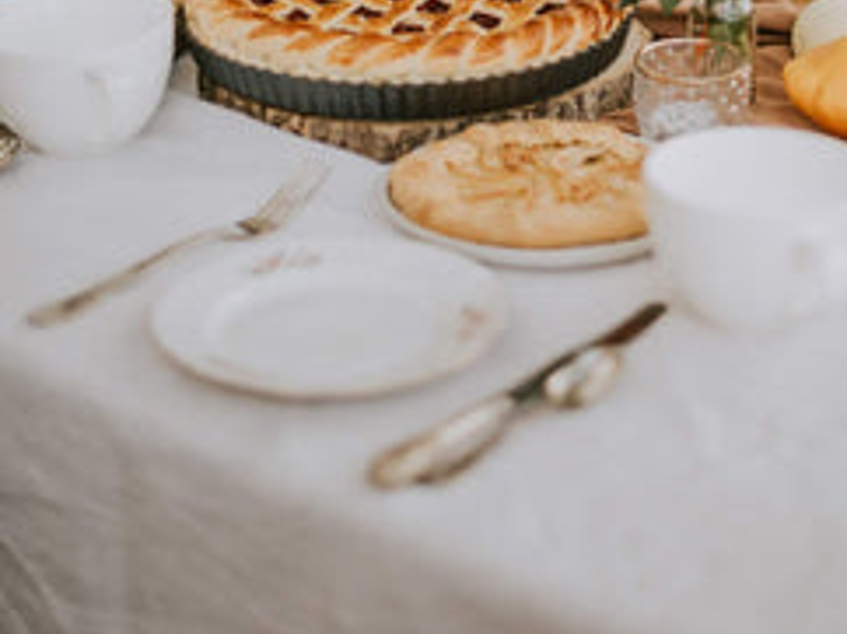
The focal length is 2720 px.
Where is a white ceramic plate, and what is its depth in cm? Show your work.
Location: (330, 317)
Endpoints: (152, 324), (505, 313)
Size in pixels = √((505 − 152)² + (324 − 313)²) = 353 px
Real size ≈ 16.7 cm
Depth = focal length × real size ÷ size in pixels = 2720 × 16.7 ÷ 353 = 128.7 cm
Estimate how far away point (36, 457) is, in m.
1.288
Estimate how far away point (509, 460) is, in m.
1.209
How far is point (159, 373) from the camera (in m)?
1.268
